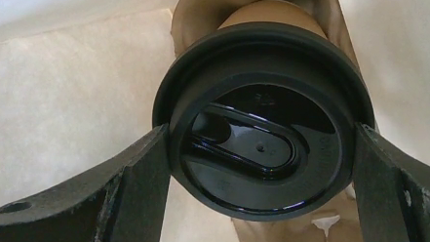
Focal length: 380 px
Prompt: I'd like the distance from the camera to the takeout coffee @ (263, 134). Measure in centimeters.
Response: about 15 cm

